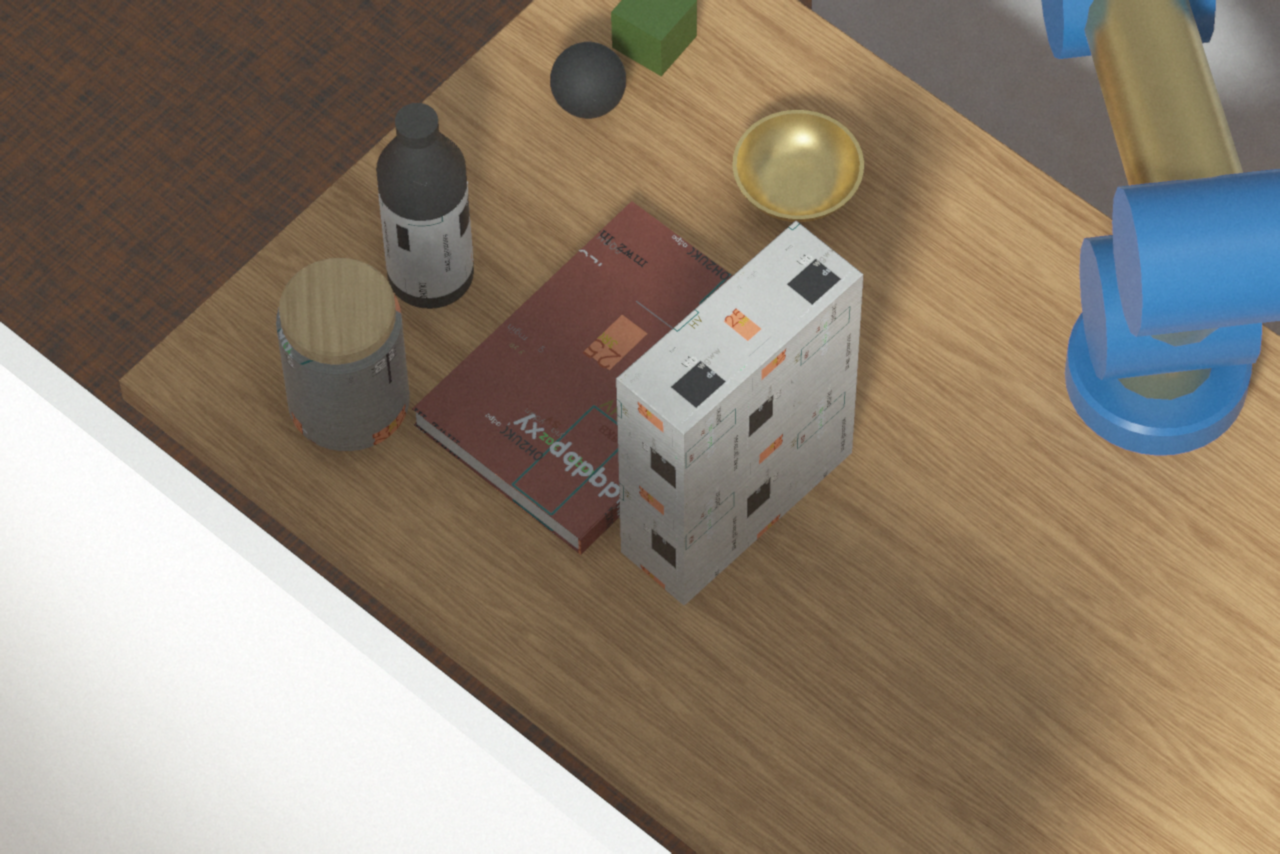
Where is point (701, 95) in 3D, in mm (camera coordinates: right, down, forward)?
(46, -247, 3319)

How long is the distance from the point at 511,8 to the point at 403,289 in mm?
1003

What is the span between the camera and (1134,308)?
115.22 inches

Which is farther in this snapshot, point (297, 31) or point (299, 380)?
point (297, 31)

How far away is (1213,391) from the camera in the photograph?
3.143 meters

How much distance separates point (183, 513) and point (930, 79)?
142.7 cm

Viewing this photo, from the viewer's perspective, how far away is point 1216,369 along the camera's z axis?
3.152 meters

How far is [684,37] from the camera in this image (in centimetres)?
332.5

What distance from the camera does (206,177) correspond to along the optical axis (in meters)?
4.078

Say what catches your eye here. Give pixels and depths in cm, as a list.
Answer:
- bowl (798, 165): 328.1 cm
- ball (588, 80): 326.4 cm

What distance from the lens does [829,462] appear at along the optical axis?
3138 millimetres

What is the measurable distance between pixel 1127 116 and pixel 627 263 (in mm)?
405

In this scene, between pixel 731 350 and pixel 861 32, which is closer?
pixel 731 350

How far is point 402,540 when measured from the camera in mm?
3128

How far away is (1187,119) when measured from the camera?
117.35 inches

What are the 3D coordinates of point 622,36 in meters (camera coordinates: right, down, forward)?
(-0.013, -0.291, 3.319)

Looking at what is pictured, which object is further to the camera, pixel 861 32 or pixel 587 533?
pixel 861 32

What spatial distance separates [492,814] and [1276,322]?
4.471 ft
